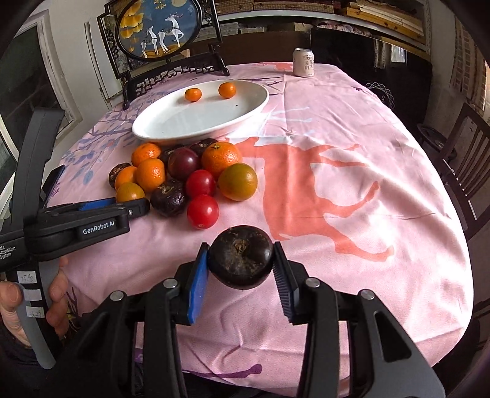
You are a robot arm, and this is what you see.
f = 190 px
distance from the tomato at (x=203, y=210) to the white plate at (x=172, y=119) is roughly 10 inches
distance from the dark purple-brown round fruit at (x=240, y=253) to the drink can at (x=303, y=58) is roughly 22 inches
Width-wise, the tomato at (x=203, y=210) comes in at 1 inch.
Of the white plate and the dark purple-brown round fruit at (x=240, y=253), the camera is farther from the white plate.
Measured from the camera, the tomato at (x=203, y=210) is 6 inches away.
